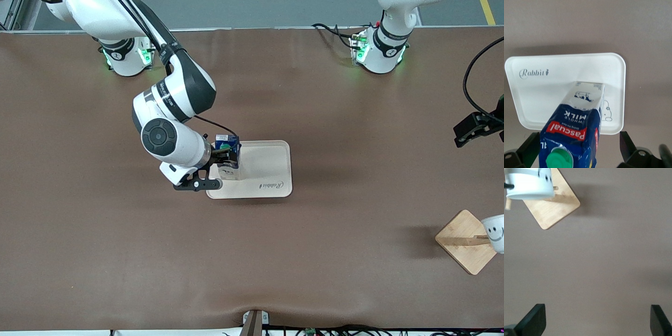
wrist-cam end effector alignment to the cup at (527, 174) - left by 13.7 cm, then up by 17.9 cm
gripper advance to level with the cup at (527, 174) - 17.1 cm
